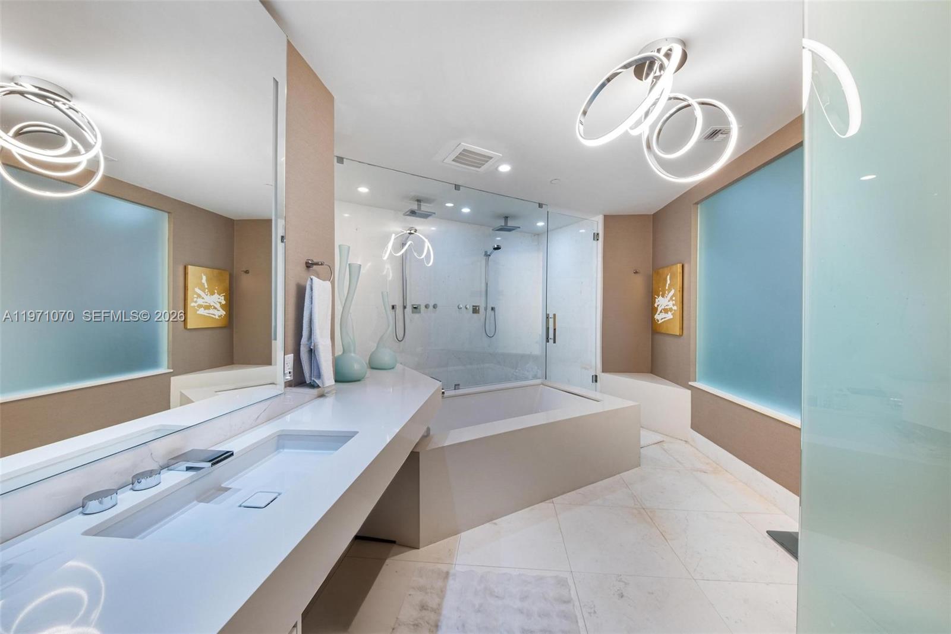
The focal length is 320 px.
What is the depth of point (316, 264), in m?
1.543
